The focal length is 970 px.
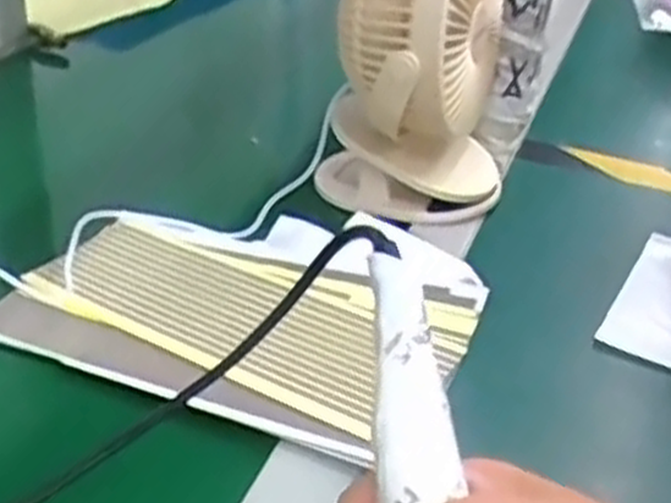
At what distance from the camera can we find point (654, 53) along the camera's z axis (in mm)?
1045

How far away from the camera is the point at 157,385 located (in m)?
0.478

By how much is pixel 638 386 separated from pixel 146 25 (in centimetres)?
78.3

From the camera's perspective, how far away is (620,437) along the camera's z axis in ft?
1.751

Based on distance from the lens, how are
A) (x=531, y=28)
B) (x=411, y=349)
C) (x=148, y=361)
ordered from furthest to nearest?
(x=531, y=28), (x=148, y=361), (x=411, y=349)

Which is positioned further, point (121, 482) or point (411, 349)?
point (121, 482)

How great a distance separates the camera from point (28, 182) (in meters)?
0.941

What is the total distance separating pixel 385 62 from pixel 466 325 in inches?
6.45

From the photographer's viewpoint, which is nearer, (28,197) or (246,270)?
(246,270)

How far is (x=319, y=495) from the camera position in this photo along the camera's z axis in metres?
0.414

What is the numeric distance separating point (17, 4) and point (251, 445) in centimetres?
56.7

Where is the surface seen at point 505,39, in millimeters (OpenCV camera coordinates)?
(120, -150, 679)

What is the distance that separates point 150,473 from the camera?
1.461 ft

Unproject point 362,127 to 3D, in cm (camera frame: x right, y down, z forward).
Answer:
(1.7, -7.9, 62.0)

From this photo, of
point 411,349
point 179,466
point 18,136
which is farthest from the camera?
point 18,136

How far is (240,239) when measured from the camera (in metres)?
0.593

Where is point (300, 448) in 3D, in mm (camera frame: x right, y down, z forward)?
(-16, 89, 443)

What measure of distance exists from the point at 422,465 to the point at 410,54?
1.120 ft

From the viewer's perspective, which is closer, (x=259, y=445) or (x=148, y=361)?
(x=259, y=445)

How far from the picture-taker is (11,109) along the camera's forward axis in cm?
91.6

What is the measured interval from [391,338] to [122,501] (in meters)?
0.215

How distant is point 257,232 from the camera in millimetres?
623

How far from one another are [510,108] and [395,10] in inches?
6.99
